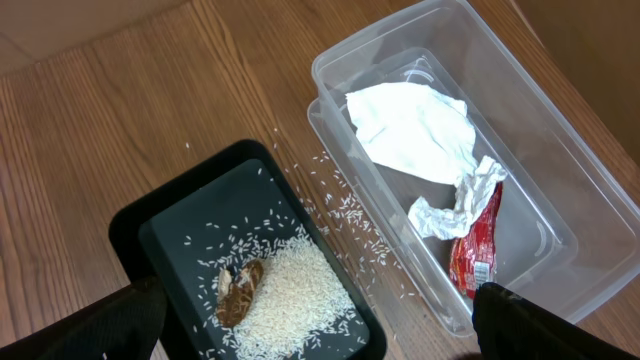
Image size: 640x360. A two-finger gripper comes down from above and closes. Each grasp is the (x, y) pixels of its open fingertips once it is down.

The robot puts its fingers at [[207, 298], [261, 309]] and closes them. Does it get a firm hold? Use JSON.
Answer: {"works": true}

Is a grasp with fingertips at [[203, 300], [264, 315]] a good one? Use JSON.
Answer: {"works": true}

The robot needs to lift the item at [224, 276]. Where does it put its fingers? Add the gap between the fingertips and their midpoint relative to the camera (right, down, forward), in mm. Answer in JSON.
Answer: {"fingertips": [[235, 334], [245, 251]], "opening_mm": 87, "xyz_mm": [-89, 121, 355]}

